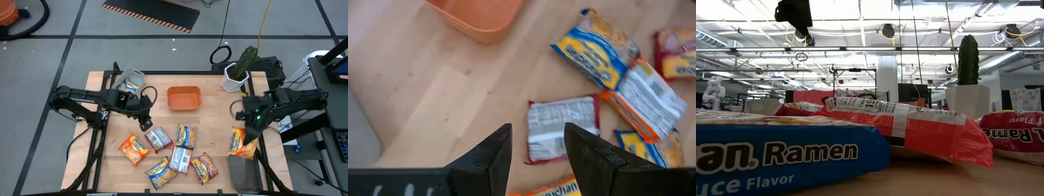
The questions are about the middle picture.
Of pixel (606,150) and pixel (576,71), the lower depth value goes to pixel (606,150).
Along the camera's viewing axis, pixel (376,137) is 28.4 centimetres out.
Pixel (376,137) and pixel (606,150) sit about 34.9 centimetres from each other.
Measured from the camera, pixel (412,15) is 31.1 centimetres away.
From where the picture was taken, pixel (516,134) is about 31.1 centimetres away.
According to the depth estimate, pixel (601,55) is 30.7 centimetres from the camera.
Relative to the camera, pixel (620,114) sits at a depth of 33.4 centimetres.
